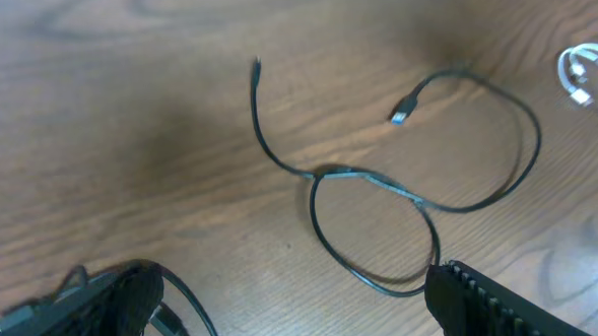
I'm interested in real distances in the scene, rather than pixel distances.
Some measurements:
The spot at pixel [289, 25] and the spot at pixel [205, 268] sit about 271 mm from each other.
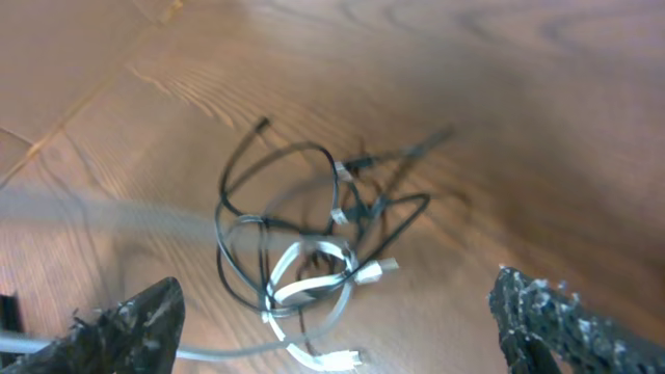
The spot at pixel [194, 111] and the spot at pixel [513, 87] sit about 442 mm from each other.
